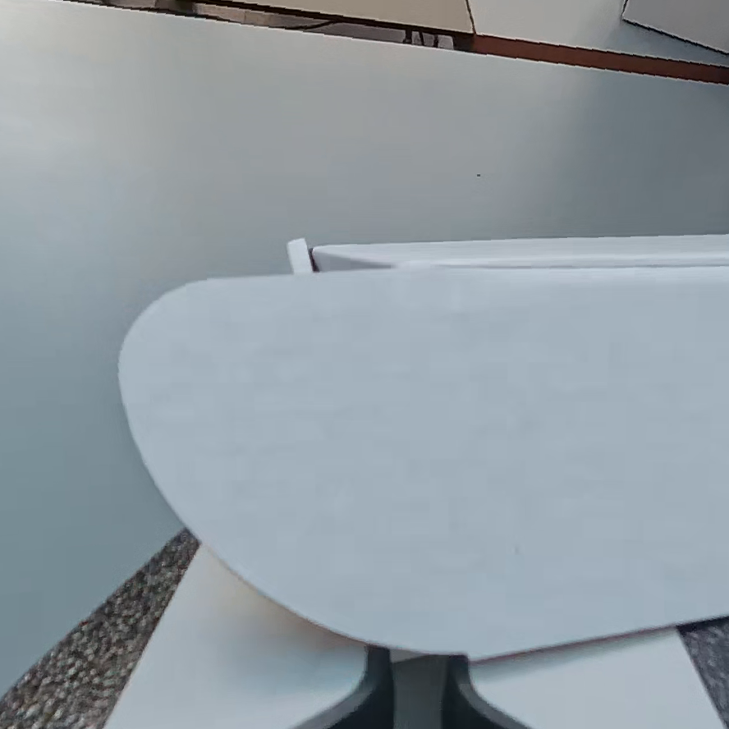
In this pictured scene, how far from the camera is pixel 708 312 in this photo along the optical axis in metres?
0.085

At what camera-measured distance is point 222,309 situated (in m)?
0.079

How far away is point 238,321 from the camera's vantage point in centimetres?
7.8

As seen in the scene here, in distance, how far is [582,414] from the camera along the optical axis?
0.258 ft

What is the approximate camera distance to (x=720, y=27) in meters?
0.406

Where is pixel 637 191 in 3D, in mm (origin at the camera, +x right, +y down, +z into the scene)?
(130, -76, 318)

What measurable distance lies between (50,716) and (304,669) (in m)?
0.026

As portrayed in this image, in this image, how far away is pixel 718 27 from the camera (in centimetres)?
40.6

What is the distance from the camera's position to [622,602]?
0.072 m

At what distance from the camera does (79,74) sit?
0.323 m

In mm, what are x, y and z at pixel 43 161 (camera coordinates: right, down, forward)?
(-121, -72, 284)

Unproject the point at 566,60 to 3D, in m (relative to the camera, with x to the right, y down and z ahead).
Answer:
(0.115, -0.161, 0.392)

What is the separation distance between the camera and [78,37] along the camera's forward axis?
0.341 metres

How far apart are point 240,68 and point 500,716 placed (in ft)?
1.093
